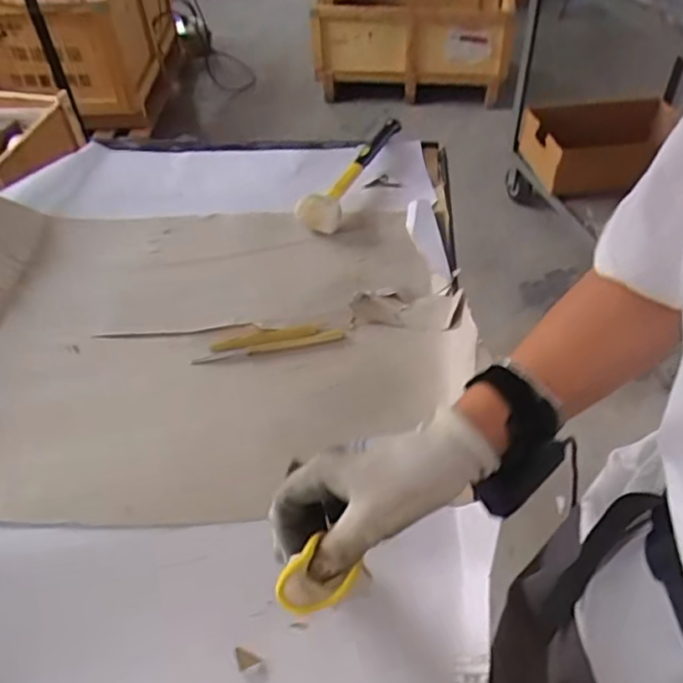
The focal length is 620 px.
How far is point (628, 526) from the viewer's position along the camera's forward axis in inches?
15.42

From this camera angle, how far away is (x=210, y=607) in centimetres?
54.8

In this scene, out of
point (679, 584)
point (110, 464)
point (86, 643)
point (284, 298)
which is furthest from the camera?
point (284, 298)

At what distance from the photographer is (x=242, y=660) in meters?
0.516

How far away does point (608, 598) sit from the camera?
0.389m

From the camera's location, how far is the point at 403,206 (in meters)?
0.981

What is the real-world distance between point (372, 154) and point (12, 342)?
60.6cm

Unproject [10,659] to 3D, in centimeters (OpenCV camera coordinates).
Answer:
(-27.1, 26.1, 52.2)

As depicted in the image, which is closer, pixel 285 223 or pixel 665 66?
pixel 285 223

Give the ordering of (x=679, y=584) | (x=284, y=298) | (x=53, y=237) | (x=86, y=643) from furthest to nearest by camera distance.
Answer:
(x=53, y=237) → (x=284, y=298) → (x=86, y=643) → (x=679, y=584)

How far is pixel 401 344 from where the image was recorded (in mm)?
756

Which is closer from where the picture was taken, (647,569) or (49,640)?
(647,569)

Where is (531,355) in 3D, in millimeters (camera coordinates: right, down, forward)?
(125, 9, 406)

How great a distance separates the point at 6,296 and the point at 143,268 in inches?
7.09

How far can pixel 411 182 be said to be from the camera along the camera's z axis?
3.316ft

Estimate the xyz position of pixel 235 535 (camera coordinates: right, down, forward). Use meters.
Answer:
(-0.101, 0.185, 0.598)

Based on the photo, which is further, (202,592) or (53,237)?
(53,237)

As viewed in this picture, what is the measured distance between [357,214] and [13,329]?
0.502 m

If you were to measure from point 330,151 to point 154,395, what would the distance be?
56.4 centimetres

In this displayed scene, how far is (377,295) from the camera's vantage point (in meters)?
0.816

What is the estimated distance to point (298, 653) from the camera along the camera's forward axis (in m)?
0.524

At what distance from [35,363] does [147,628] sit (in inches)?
14.70

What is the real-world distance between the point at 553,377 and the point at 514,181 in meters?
2.279
